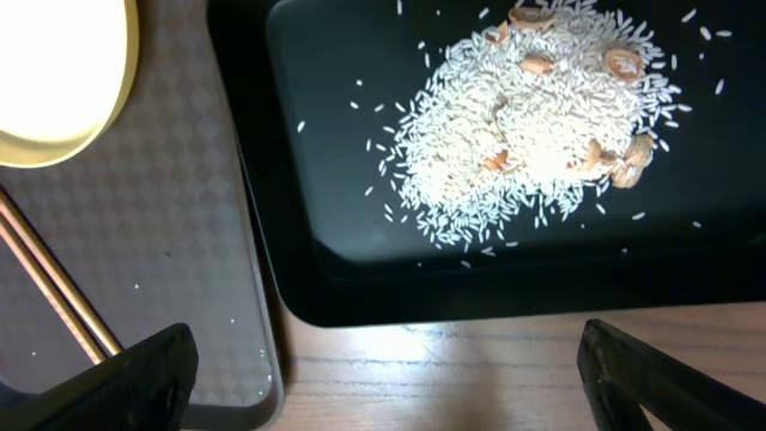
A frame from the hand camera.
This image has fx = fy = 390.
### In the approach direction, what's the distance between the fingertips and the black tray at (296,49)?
16.0 centimetres.

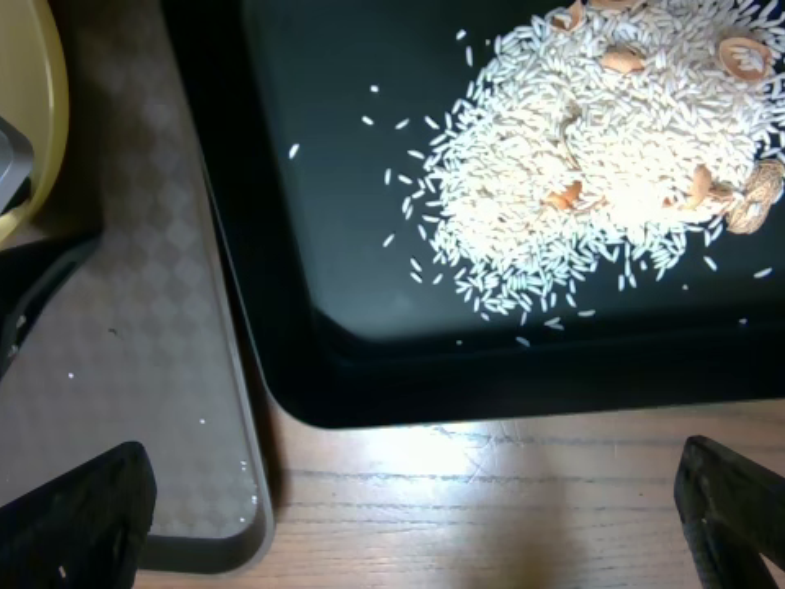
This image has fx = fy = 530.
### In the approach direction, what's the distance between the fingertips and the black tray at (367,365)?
13.8 centimetres.

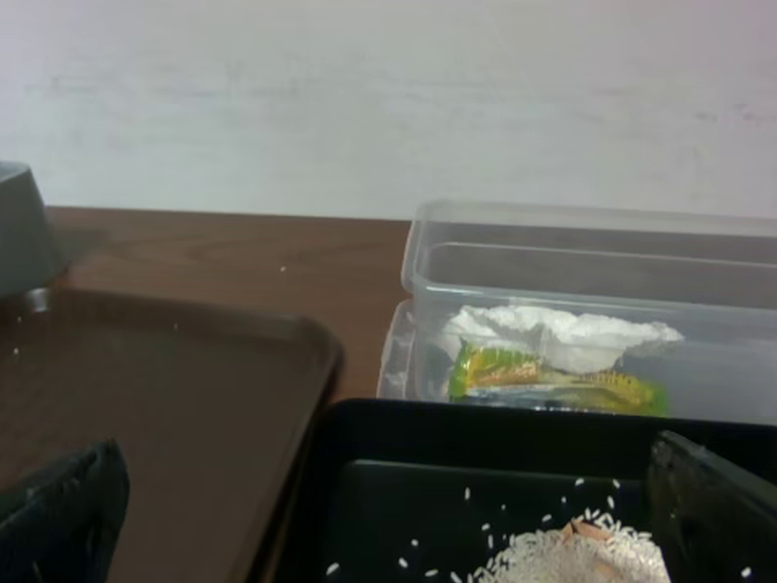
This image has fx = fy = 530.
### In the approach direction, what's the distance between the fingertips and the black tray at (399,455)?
16.7 centimetres.

